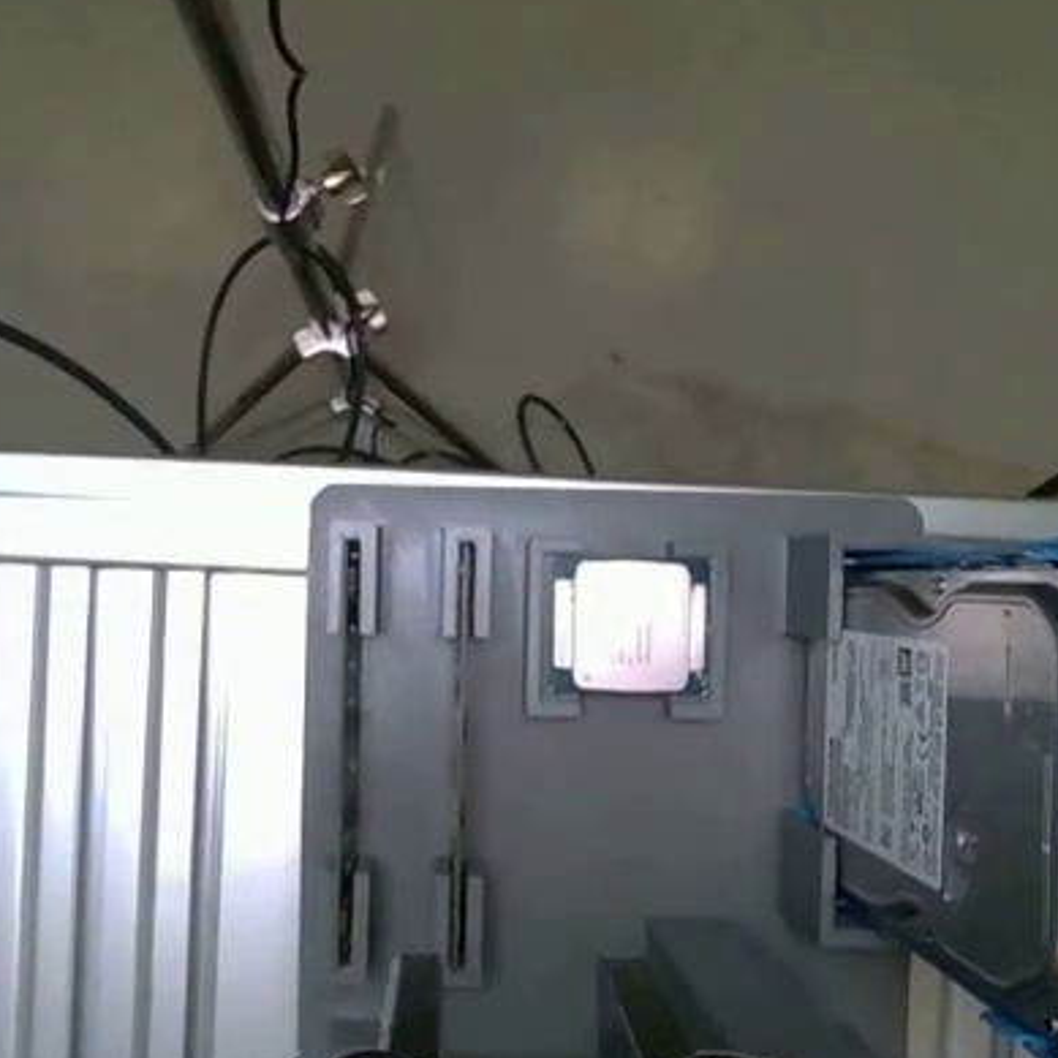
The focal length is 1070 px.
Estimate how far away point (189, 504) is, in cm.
36.5
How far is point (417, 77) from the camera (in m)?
1.215
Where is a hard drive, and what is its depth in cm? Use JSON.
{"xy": [1007, 828], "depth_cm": 23.6}
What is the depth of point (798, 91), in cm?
123.3
